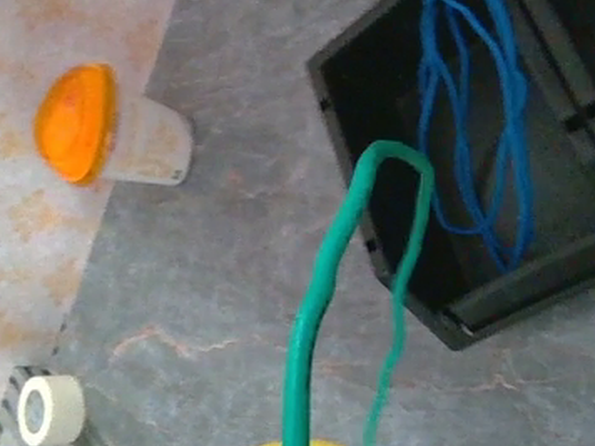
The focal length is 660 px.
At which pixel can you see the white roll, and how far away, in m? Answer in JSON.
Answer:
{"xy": [49, 411], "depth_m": 0.613}

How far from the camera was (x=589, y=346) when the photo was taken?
33.0 centimetres

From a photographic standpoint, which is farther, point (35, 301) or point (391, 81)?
point (35, 301)

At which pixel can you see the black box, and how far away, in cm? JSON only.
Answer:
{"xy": [383, 224], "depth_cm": 34.4}

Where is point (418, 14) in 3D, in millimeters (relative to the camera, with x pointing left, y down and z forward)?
(-67, -115, 359)

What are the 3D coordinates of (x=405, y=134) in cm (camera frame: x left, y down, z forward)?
(-6.9, -5.7, 41.9)

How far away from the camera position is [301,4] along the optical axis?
0.51 m

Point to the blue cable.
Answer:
(518, 121)

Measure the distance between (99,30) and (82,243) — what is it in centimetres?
23.8

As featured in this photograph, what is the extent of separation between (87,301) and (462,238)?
0.42 meters

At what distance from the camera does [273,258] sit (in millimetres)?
492

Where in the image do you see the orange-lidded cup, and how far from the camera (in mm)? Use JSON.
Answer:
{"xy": [106, 129], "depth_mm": 500}

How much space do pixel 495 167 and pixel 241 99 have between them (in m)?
0.24

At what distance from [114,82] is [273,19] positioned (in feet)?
0.45

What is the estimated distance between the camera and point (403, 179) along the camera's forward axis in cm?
38.5

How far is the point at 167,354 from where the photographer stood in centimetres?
56.2

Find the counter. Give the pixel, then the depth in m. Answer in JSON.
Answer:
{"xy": [229, 284], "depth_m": 0.521}

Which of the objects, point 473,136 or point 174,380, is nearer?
point 473,136

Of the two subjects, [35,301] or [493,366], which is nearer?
[493,366]

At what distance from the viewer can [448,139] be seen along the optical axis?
40.0cm

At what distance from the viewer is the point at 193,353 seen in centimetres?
53.9

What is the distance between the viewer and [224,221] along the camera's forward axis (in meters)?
0.54

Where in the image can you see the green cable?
(306, 334)
